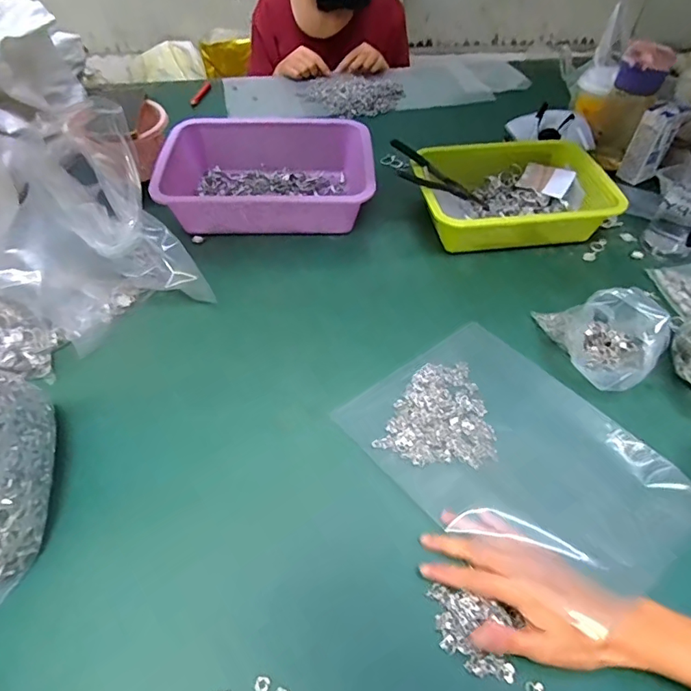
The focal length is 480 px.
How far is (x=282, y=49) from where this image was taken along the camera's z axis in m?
1.172

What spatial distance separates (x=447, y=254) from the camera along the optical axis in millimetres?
687

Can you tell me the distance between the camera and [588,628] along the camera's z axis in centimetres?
34.2

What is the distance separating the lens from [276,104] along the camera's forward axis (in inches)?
38.01

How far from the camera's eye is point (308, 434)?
490mm

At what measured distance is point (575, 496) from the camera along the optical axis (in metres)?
0.431

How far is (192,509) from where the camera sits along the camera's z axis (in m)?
0.438

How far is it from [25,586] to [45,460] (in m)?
0.103

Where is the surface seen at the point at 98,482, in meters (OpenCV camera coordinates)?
(-0.229, 0.128, 0.450)

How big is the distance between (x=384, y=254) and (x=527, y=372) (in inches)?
9.91

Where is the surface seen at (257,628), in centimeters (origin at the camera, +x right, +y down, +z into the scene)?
(-6.9, 22.3, 38.1)

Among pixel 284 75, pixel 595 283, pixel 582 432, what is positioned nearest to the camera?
pixel 582 432

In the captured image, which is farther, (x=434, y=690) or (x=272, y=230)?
(x=272, y=230)

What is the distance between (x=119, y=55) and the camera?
173.1cm

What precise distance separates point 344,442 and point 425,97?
84.5cm

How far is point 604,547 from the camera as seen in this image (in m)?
0.386

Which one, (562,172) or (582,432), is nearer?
(582,432)

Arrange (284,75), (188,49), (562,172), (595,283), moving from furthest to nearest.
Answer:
(188,49) → (284,75) → (562,172) → (595,283)

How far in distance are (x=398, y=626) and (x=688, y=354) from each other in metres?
0.438

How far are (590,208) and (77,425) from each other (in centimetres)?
70.1

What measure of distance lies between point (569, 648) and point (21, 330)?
60.4 centimetres

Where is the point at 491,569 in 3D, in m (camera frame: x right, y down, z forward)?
(0.116, 0.178, 0.386)

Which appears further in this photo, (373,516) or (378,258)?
(378,258)
